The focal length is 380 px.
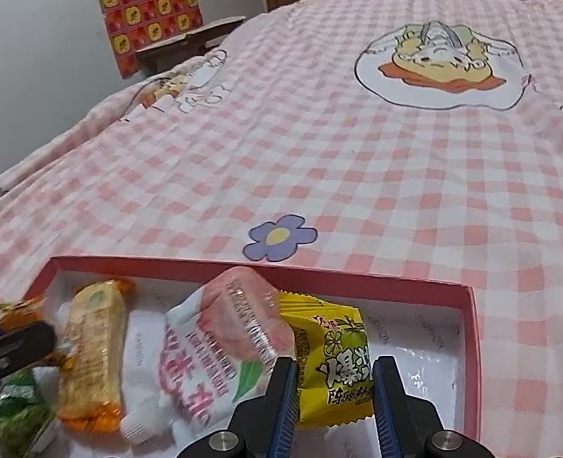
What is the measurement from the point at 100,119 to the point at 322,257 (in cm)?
59.8

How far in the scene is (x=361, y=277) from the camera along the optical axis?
0.165 m

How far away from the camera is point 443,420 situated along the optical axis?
13.5cm

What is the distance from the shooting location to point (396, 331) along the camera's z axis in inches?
6.75

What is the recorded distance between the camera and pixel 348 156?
34.7 centimetres

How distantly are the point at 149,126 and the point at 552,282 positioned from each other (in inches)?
21.75

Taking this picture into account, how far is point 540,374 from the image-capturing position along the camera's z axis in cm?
13.5

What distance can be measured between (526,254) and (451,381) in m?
0.100

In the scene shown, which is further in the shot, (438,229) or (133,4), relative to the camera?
(133,4)

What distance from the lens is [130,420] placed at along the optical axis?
6.21 inches

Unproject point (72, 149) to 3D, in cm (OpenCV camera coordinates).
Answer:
(-36.8, -14.6, 58.8)

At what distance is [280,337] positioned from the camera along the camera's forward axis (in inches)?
5.69

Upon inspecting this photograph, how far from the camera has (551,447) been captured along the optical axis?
10.8 centimetres

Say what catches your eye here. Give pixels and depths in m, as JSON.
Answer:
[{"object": "yellow packet", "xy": [331, 356], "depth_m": 0.110}]

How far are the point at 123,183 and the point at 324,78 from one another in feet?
1.040

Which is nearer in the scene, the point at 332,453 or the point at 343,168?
the point at 332,453

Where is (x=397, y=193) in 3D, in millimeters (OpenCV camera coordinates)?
(87, -28, 281)

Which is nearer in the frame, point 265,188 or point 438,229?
point 438,229
